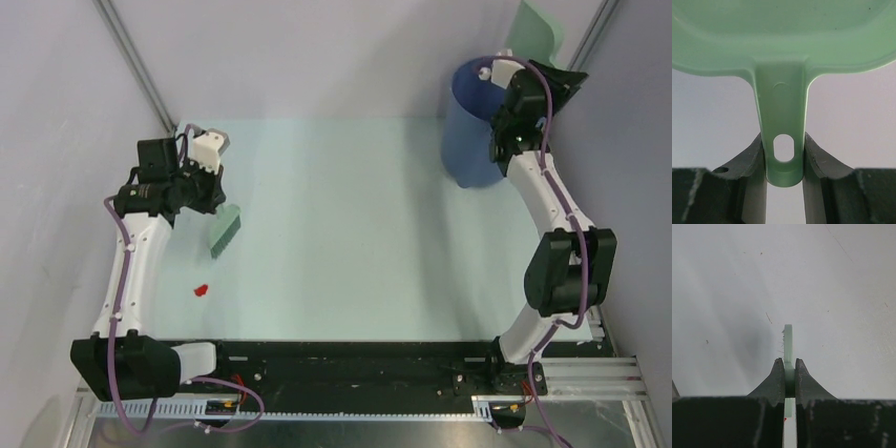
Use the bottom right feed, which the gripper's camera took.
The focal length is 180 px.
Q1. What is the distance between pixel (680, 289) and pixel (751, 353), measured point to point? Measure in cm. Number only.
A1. 20.2

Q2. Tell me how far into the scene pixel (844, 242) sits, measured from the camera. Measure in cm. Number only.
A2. 36.4

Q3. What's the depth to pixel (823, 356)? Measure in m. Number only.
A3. 0.371

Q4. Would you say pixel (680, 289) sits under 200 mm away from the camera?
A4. no

